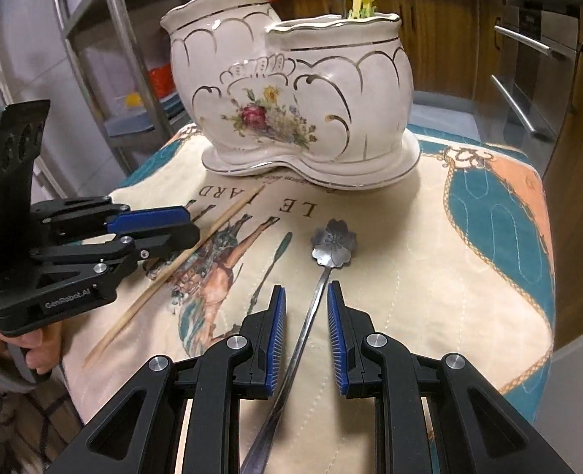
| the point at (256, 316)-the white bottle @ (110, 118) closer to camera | Not visible. |
| printed quilted cloth (x, y) | (455, 266) |
